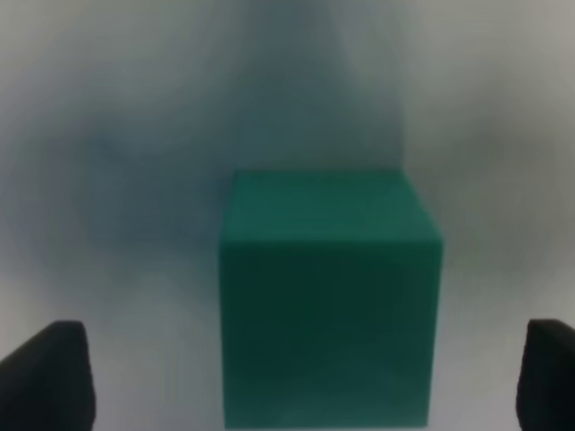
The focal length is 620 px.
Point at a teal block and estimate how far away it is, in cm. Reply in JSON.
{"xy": [330, 255], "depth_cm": 11.6}
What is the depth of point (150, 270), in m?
0.160
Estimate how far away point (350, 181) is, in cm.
14.9
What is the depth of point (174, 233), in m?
0.157
